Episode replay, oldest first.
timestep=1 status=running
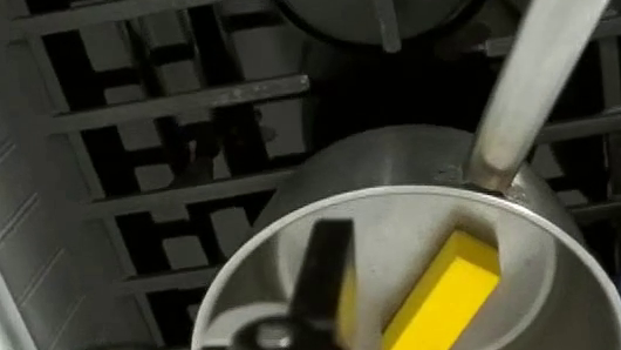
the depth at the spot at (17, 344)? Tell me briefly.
The camera is 0.58m from the spot at (17, 344).
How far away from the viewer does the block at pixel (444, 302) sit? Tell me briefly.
0.44m from the camera.
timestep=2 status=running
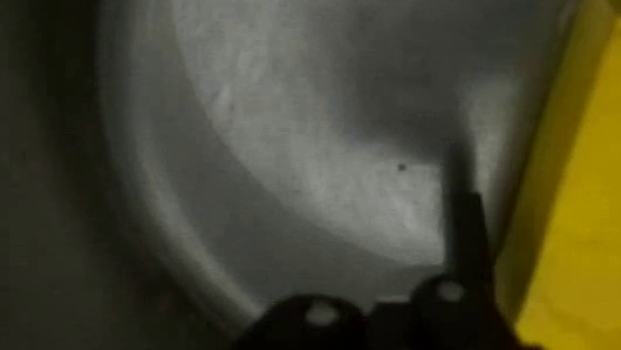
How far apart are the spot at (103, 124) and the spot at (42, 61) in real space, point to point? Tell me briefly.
That's roughly 0.02m.
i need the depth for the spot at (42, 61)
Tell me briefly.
0.16m from the camera.
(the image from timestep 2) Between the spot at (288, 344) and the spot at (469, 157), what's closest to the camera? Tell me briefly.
That would be the spot at (288, 344).
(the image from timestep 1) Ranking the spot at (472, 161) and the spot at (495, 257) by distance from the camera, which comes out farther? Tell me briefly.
Probably the spot at (495, 257).
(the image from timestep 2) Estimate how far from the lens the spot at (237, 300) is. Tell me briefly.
Approximately 0.19m.
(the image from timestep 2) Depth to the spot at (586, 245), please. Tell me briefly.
Maybe 0.14m.
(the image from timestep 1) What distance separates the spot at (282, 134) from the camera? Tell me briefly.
It's roughly 0.47m from the lens.
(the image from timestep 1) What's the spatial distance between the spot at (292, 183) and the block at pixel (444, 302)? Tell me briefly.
Straight line: 0.10m.
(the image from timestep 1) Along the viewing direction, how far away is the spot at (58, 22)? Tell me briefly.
About 0.42m.
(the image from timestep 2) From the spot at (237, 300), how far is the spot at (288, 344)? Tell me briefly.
That's roughly 0.08m.
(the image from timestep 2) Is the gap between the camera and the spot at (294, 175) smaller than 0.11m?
No
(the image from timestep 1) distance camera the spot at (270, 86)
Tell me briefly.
Looks like 0.42m.
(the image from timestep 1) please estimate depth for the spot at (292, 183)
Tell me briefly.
About 0.40m from the camera.
